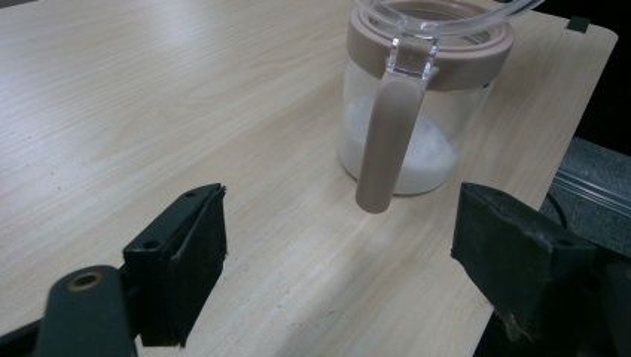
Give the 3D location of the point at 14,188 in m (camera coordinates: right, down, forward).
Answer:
(-0.183, 0.006, 0.195)

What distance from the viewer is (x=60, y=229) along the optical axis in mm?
177

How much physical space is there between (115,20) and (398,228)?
39.6cm

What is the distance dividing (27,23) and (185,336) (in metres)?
0.453

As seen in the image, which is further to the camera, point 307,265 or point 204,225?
point 307,265

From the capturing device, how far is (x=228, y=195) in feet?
0.654

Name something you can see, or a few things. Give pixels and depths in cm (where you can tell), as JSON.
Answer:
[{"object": "brown clasp", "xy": [387, 142], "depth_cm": 13.6}, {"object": "jar", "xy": [417, 142]}]

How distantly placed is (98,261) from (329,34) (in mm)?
316

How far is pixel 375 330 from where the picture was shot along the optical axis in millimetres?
148

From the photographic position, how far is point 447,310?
15.5cm

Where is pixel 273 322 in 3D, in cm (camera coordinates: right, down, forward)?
(-2.0, 6.6, 14.9)

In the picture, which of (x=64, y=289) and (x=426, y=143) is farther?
(x=426, y=143)

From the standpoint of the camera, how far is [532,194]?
20.8 centimetres

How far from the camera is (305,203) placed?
19.8 centimetres

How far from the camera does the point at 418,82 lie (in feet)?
0.412

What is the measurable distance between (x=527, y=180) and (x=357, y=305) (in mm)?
149

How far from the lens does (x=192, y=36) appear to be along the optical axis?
1.146ft
